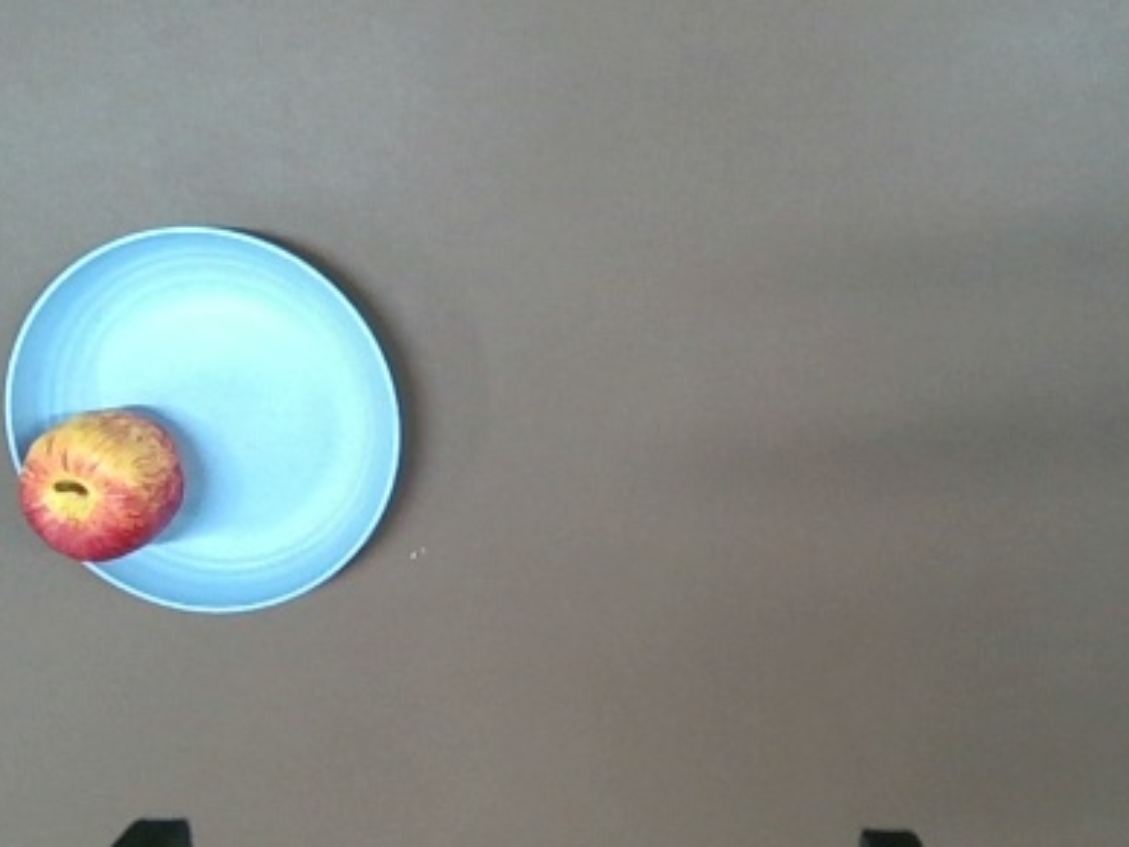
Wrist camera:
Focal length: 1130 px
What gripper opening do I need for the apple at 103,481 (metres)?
0.073 metres.
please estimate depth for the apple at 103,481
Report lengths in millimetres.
536 millimetres.
